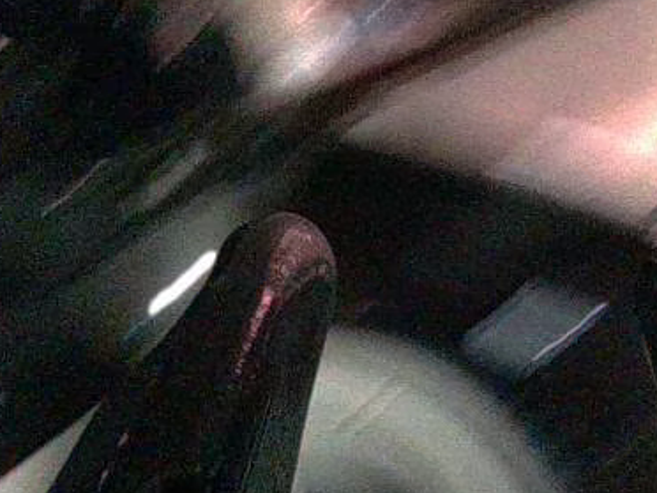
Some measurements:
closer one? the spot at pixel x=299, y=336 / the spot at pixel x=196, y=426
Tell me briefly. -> Going with the spot at pixel x=196, y=426.
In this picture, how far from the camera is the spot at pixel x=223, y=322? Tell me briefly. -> Depth: 8 centimetres.
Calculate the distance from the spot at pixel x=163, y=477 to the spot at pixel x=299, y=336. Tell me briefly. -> 3 centimetres or so.
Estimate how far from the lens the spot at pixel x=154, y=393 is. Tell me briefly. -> The depth is 7 centimetres.
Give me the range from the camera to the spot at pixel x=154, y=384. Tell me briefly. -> Maybe 7 centimetres.
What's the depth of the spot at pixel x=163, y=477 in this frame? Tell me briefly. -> Approximately 6 centimetres.
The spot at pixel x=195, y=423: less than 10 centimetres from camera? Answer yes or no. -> Yes.
